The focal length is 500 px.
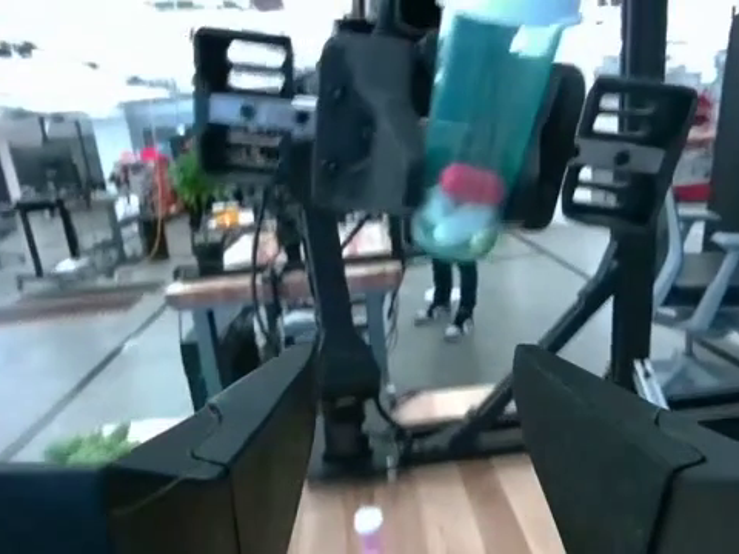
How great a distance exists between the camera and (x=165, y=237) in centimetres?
573.7

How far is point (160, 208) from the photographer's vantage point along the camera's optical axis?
549.0 cm

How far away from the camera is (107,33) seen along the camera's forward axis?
4.898 m

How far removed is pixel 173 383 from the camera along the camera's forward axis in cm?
289.7

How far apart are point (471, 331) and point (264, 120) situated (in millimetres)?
3122

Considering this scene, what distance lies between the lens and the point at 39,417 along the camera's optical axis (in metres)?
2.638

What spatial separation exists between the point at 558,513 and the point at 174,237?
6.107 m

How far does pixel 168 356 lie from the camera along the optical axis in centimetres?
330.7

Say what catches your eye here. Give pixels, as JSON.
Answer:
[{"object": "bottle", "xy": [478, 131]}]

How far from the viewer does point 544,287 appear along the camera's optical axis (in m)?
3.915

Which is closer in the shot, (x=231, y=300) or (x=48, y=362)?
(x=231, y=300)

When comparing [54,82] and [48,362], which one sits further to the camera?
[54,82]

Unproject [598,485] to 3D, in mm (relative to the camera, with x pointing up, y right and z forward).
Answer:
(-31, 34, 74)

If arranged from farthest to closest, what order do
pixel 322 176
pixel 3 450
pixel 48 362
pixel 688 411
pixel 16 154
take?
1. pixel 16 154
2. pixel 48 362
3. pixel 3 450
4. pixel 688 411
5. pixel 322 176

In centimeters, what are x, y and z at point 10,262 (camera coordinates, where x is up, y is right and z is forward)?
(16.3, -399.2, 557.5)

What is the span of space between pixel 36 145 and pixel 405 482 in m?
6.013

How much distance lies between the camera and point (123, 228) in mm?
5484

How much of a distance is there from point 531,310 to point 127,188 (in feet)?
14.312
